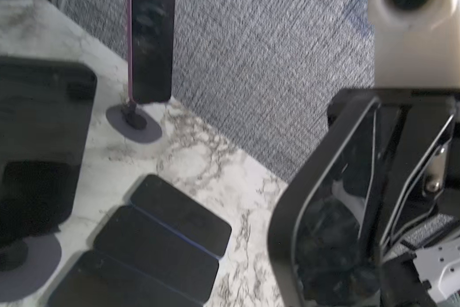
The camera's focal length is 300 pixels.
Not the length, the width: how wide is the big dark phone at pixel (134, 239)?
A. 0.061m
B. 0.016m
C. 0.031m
A. 0.061m
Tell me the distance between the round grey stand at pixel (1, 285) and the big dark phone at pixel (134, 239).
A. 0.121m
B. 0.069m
A. 0.121m
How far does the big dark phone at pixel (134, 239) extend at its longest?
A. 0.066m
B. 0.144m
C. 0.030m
B. 0.144m
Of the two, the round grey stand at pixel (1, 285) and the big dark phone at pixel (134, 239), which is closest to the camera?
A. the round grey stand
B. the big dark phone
A. the round grey stand
